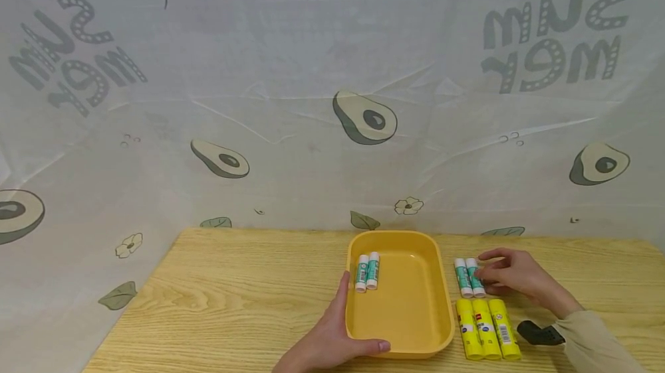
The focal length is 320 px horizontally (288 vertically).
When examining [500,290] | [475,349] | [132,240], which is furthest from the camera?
[132,240]

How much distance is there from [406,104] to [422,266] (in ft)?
1.111

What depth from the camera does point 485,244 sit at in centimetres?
60.7

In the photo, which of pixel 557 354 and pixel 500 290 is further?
pixel 500 290

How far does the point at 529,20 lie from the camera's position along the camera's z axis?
345mm

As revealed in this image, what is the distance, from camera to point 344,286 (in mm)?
496

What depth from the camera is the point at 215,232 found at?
0.721 metres

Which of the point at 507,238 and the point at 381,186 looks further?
the point at 507,238

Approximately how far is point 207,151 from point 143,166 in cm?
14.2

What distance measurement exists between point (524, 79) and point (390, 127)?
0.589ft

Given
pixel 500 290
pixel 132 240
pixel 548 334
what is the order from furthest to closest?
1. pixel 132 240
2. pixel 500 290
3. pixel 548 334

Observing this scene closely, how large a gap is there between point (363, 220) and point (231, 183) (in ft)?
0.897

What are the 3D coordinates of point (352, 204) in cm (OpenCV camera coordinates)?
(4.0, 3.8, 60.8)

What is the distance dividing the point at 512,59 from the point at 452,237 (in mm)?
385

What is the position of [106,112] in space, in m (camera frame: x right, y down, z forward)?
(-0.346, -0.126, 0.503)

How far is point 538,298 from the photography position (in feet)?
1.414

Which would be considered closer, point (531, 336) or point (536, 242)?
point (531, 336)

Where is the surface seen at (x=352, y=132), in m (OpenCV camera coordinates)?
(0.031, -0.090, 0.481)

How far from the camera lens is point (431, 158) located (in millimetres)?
499

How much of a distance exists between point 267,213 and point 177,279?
0.730 ft

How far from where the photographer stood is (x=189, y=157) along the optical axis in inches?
22.86

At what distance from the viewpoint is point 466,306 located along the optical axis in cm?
49.5

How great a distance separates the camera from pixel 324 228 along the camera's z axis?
68.8cm
